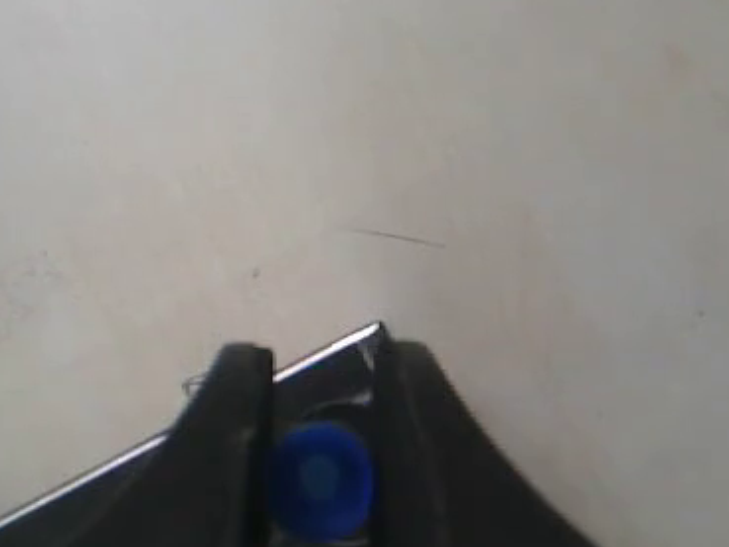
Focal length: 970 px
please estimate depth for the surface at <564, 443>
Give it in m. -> 0.240 meters.
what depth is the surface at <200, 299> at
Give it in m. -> That's 0.249 meters.
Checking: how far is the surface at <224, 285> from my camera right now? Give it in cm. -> Depth: 24.9 centimeters.
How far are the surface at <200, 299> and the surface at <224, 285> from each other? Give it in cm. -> The distance is about 0.7 centimeters.
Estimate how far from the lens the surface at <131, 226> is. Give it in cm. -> Roughly 25.3 centimeters.
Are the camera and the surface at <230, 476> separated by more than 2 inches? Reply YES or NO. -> YES
